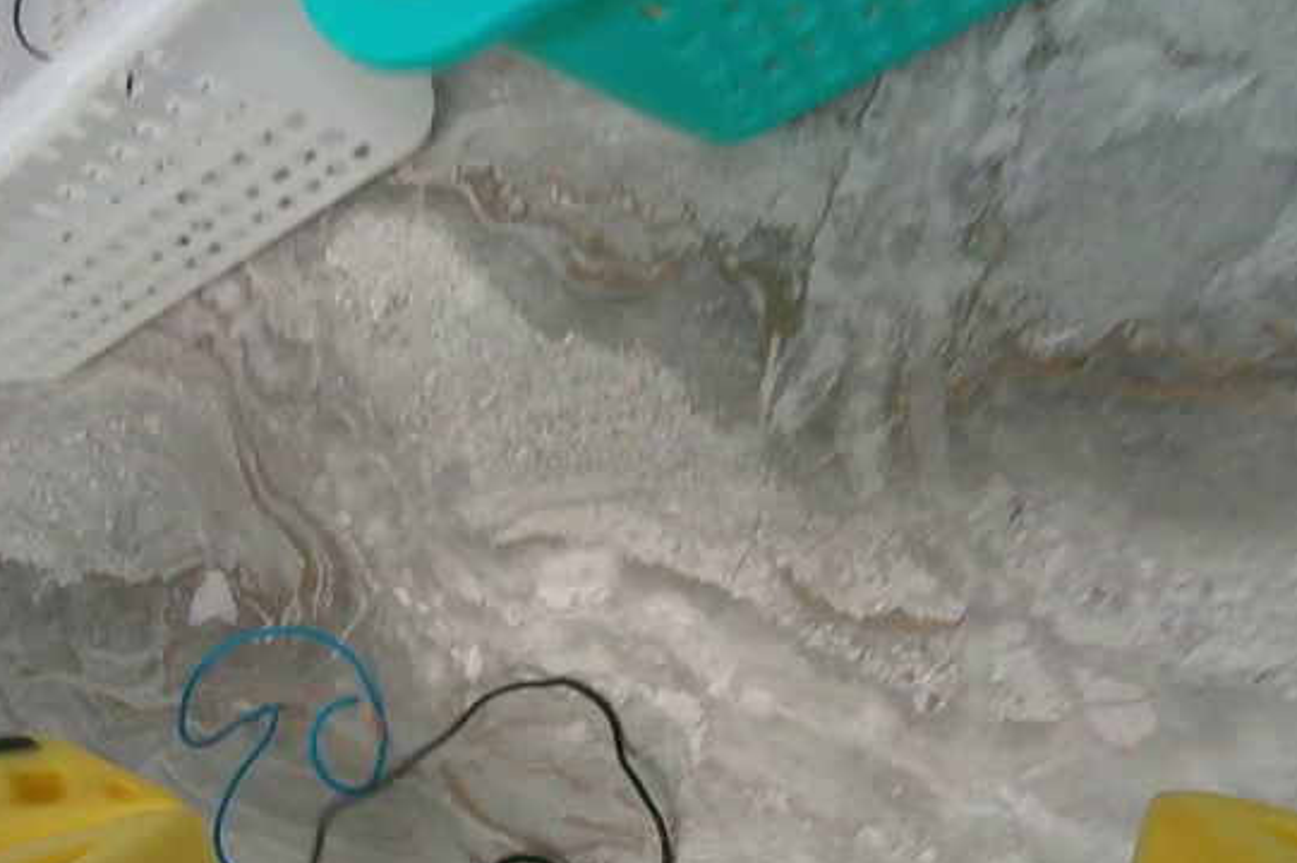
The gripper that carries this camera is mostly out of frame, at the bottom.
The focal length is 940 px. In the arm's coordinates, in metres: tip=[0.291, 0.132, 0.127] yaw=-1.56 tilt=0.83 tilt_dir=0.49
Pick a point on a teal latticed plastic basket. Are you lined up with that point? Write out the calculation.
Teal latticed plastic basket: pixel (722, 25)
Spot straight below the gripper: (924, 796)
Gap right in the picture ~ -0.010 m
Gap up in the picture ~ 0.143 m
Picture right, in the arm's axes = (cos(yaw), sin(yaw)) = (cos(-1.56), sin(-1.56)) = (0.011, -1.000)
Picture up, in the arm's axes = (-sin(yaw), cos(yaw)) = (1.000, 0.011)
Move = gap right * picture right + gap up * picture up = -0.010 * (0.011, -1.000) + 0.143 * (1.000, 0.011) = (0.143, 0.012) m
Target = tip + move = (0.291, 0.132) + (0.143, 0.012) = (0.434, 0.144) m
Distance to move = sqrt(0.143**2 + 0.012**2) = 0.144 m
Lined up (within 0.02 m)? 0.144 >= 0.02, so no
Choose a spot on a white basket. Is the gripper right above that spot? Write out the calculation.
White basket: pixel (77, 190)
Spot straight below the gripper: (924, 796)
Gap right in the picture ~ -0.177 m
Gap up in the picture ~ 0.148 m
Picture right, in the arm's axes = (cos(yaw), sin(yaw)) = (cos(-1.56), sin(-1.56)) = (0.011, -1.000)
Picture up, in the arm's axes = (-sin(yaw), cos(yaw)) = (1.000, 0.011)
Move = gap right * picture right + gap up * picture up = -0.177 * (0.011, -1.000) + 0.148 * (1.000, 0.011) = (0.146, 0.179) m
Target = tip + move = (0.291, 0.132) + (0.146, 0.179) = (0.437, 0.311) m
Distance to move = sqrt(0.146**2 + 0.179**2) = 0.231 m
Lined up (within 0.02 m)? 0.231 >= 0.02, so no
